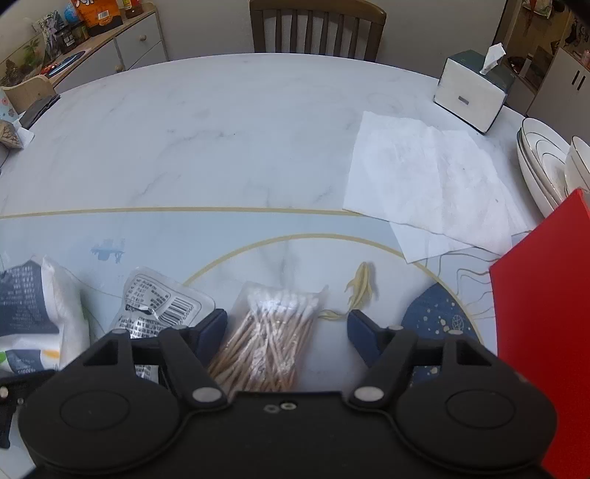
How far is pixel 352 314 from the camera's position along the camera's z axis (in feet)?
0.45

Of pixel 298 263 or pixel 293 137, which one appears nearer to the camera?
pixel 298 263

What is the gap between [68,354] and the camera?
12.1 cm

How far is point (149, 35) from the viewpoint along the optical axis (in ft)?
1.83

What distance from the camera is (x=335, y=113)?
261mm

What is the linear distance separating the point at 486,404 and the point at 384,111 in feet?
0.99

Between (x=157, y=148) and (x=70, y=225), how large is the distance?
11.4cm

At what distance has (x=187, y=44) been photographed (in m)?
0.71

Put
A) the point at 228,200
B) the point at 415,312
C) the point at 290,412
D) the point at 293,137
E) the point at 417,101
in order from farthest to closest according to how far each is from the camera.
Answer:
the point at 417,101 → the point at 293,137 → the point at 228,200 → the point at 415,312 → the point at 290,412

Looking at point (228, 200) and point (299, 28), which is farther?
point (299, 28)

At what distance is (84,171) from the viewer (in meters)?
0.23

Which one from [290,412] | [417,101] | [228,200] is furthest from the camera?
[417,101]

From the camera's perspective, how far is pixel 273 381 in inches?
5.29

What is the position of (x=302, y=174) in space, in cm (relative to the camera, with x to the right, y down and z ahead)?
(0.9, -6.4, 21.8)

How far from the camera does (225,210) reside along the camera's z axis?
0.20 m

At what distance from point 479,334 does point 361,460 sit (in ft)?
0.57

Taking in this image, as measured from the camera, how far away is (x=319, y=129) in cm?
24.7

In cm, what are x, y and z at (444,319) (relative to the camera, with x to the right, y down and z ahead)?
(10.5, 4.7, 16.3)

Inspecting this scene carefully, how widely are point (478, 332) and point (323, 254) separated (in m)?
0.13

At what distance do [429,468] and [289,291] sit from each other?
0.14m

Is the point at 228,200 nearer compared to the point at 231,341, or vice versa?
the point at 231,341

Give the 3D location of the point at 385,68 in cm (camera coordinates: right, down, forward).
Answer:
(14.4, -27.9, 33.1)

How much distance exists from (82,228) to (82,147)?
0.14m
